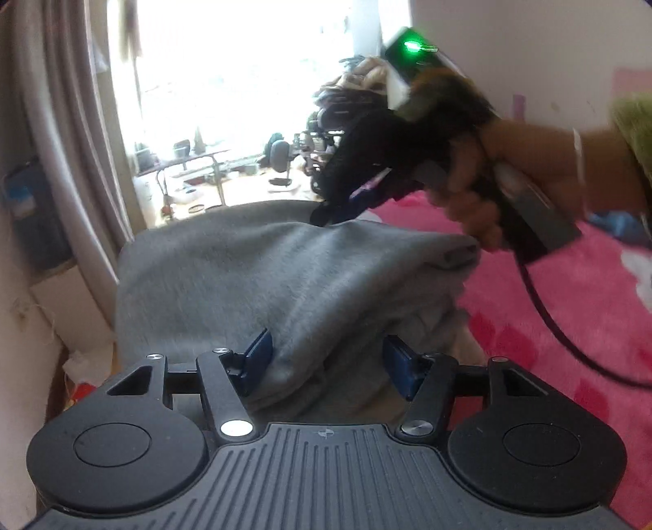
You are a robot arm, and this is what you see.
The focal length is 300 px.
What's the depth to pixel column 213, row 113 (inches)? 95.9 in.
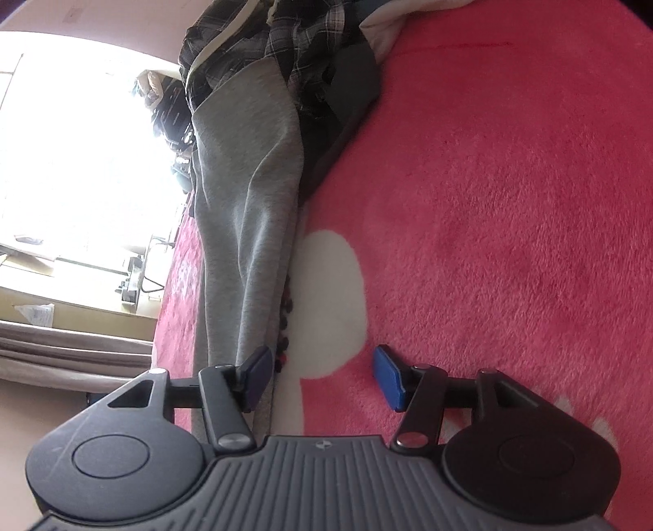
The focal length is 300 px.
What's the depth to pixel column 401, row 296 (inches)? 5.7 in.
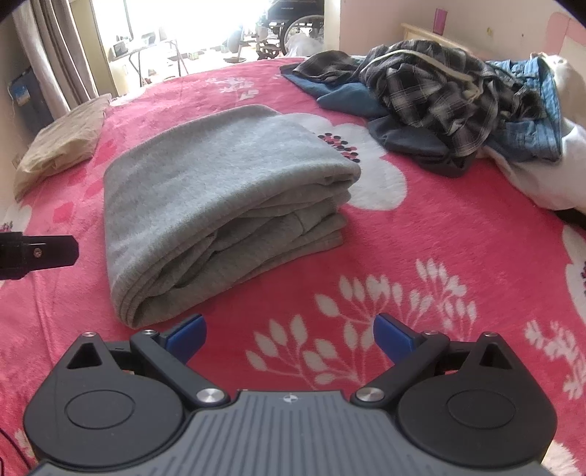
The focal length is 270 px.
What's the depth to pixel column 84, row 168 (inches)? 14.3 in.
